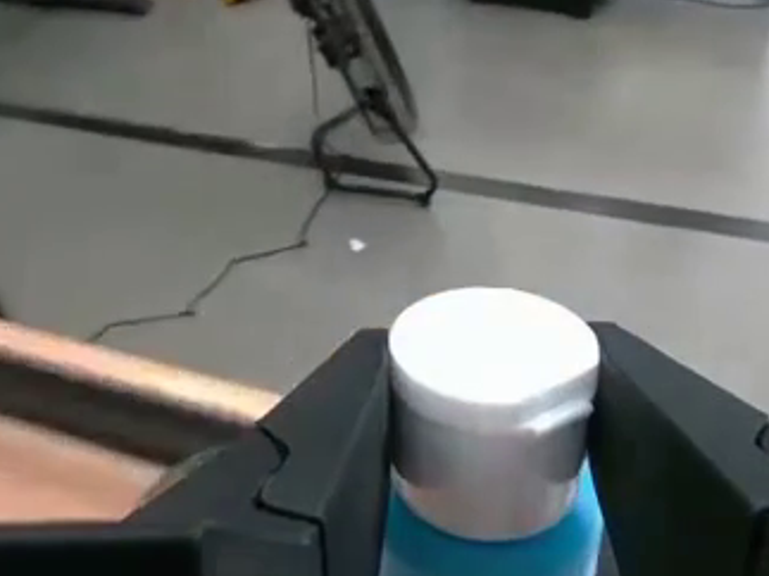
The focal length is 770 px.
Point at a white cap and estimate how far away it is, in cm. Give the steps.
Position in the image: (494, 351)
Opposite edges: (494, 289), (494, 539)
Span in pixels = 539 - 289 = 250 px
Real span ~ 3.3 cm
Distance from the camera = focal length * real span / span in pixels = 770 * 3.3 / 250 = 10.2 cm
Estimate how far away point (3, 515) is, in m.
0.285
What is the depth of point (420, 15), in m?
2.613
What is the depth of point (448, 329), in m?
0.101
